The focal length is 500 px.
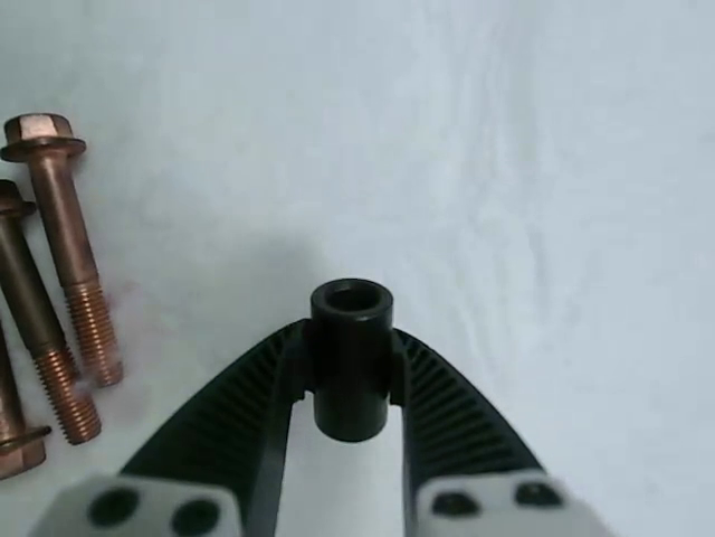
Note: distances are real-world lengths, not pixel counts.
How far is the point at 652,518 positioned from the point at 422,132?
0.431 ft

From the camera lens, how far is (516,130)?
0.147 metres

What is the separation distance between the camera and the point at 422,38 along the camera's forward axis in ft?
0.482

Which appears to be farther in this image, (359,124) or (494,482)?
(359,124)

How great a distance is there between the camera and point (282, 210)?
14.9cm

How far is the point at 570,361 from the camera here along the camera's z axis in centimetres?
14.8

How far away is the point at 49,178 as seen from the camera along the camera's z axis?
136 mm

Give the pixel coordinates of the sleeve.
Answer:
(352, 305)

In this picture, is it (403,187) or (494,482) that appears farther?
(403,187)

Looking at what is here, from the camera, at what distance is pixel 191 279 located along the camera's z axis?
0.489ft

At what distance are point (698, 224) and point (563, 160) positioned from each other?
0.141 ft

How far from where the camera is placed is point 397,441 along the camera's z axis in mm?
152

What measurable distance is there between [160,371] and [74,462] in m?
0.037

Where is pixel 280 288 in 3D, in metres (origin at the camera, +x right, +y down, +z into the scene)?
(-0.026, 0.006, 0.149)

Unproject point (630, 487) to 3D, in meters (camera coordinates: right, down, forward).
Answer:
(0.077, 0.064, 0.147)

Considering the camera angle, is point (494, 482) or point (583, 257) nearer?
point (494, 482)

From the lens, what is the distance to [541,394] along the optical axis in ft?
0.485
